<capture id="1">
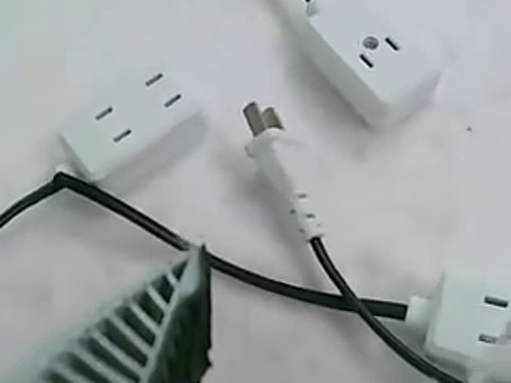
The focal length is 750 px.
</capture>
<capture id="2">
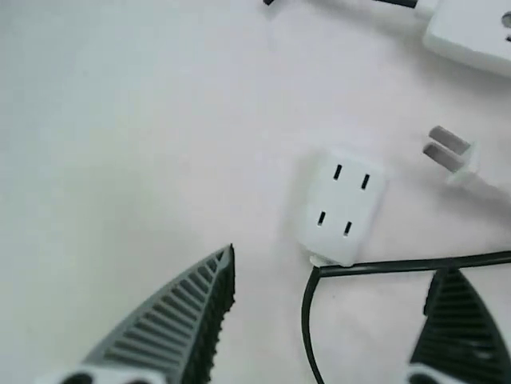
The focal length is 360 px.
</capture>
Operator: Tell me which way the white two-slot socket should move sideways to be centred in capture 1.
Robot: Right.
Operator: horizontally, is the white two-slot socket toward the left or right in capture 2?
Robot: Right.
